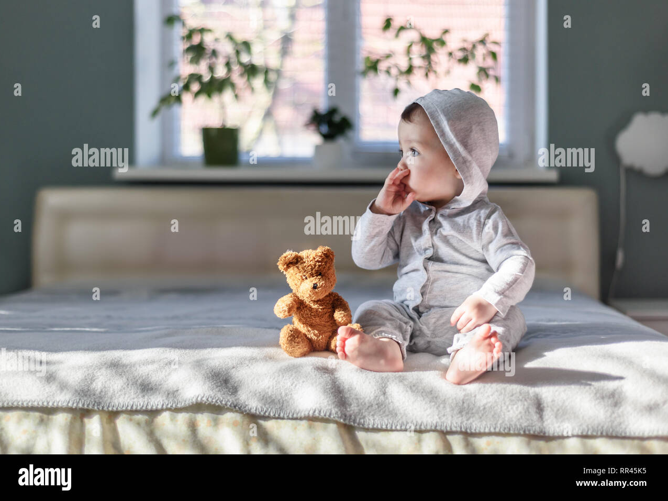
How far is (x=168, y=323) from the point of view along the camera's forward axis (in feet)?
4.52

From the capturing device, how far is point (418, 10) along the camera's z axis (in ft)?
7.60

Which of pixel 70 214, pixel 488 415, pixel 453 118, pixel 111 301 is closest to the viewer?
pixel 488 415

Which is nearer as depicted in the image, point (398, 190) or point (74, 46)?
point (398, 190)

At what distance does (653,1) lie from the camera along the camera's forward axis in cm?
214

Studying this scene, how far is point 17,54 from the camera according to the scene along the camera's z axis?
217 centimetres

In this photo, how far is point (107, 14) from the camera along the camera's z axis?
2193 mm

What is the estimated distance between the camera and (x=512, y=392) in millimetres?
901

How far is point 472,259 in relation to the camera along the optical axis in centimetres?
120

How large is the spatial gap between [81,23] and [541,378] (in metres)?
2.07

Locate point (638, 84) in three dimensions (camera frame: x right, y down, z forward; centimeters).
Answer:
(112, -61, 215)

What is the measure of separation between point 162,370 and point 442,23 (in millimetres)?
1878

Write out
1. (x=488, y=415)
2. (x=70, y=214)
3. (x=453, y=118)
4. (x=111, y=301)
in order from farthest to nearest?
(x=70, y=214)
(x=111, y=301)
(x=453, y=118)
(x=488, y=415)

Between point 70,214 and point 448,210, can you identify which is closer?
point 448,210

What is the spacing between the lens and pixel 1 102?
2.18 meters

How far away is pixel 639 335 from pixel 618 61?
135 centimetres

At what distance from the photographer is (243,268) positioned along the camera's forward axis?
6.62 feet

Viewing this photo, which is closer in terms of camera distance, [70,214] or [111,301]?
[111,301]

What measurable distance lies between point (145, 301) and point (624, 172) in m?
1.74

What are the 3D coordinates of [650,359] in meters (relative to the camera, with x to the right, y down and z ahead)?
(0.54, 0.19, 1.00)

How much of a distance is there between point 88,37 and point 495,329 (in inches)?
75.2

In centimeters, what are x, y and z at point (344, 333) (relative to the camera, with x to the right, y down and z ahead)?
(2, 14, 97)
